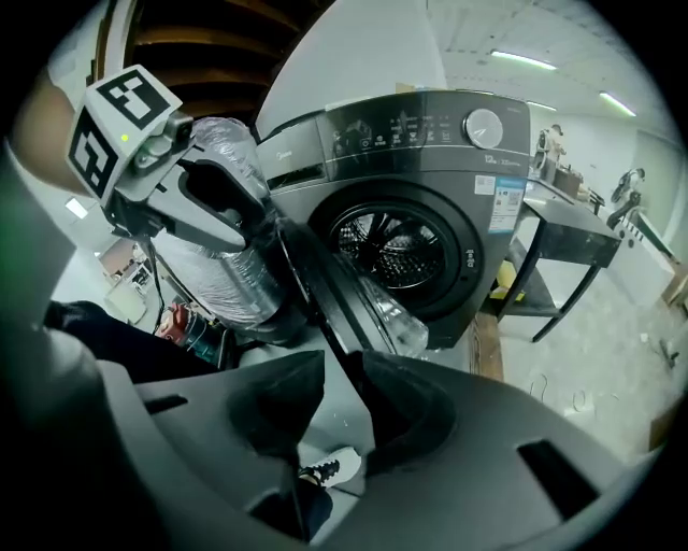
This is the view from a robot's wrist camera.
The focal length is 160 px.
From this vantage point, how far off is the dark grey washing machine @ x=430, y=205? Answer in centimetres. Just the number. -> 27.7
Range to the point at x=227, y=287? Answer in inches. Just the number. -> 22.7
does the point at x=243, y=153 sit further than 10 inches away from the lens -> yes
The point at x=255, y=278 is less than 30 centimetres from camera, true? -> no
